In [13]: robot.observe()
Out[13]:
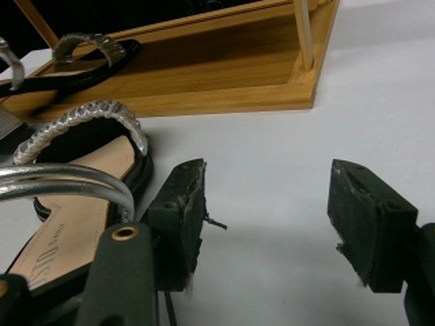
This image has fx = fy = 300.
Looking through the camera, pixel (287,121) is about 202 millimetres away.
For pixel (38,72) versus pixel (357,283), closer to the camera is pixel (357,283).
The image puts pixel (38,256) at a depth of 123 millimetres.
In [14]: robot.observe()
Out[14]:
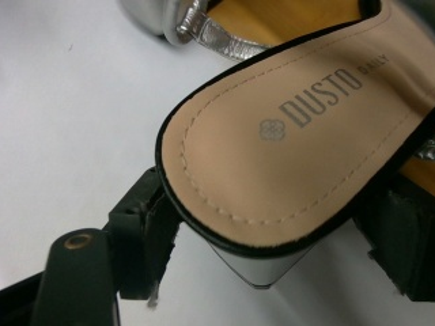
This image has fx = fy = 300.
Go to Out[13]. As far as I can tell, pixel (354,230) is 79 millimetres from the camera.
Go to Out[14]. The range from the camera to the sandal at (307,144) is 73 millimetres.
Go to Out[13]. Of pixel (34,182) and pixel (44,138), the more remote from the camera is pixel (44,138).
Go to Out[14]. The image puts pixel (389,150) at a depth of 74 millimetres.
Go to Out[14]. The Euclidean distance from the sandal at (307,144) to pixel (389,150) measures 22 millimetres.
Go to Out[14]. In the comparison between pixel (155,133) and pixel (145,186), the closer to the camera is pixel (145,186).
